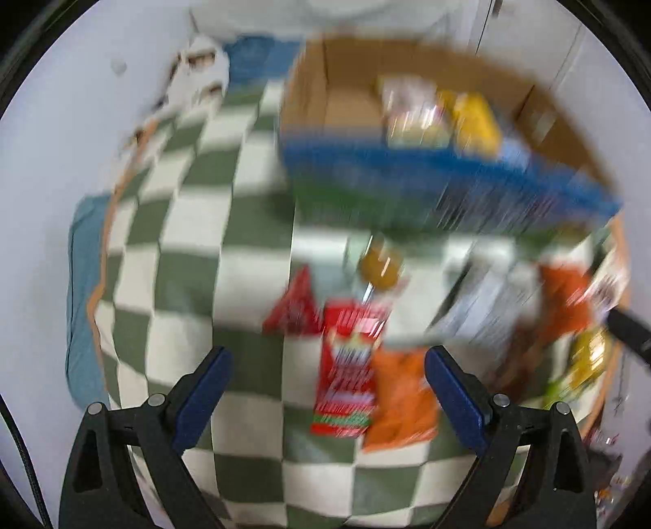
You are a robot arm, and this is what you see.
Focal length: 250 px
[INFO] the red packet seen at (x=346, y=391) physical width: 4.6 centimeters
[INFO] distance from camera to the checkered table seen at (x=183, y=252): 22.6 centimeters
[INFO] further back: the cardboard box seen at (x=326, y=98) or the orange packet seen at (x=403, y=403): The cardboard box
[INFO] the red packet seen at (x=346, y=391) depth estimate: 19.8 centimeters
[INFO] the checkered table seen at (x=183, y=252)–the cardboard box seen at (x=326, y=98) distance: 24.9 centimeters
